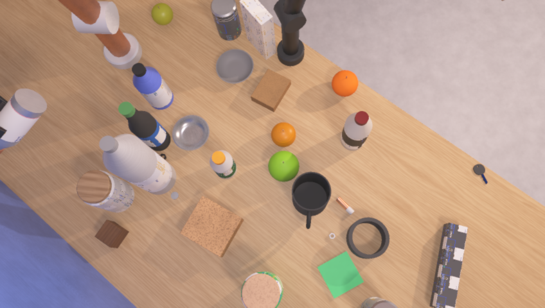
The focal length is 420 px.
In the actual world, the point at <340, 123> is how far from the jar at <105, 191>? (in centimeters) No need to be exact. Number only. 59
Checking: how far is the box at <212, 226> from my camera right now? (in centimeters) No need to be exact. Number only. 100
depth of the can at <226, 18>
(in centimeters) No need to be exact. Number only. 107
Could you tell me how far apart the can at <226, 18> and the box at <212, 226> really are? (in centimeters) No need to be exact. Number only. 52
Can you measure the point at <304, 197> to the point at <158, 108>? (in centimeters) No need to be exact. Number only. 45
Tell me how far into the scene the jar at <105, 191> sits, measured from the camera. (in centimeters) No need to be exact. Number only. 92
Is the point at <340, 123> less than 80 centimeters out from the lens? Nope
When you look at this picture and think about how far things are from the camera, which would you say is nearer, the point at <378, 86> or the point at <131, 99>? point at <131, 99>
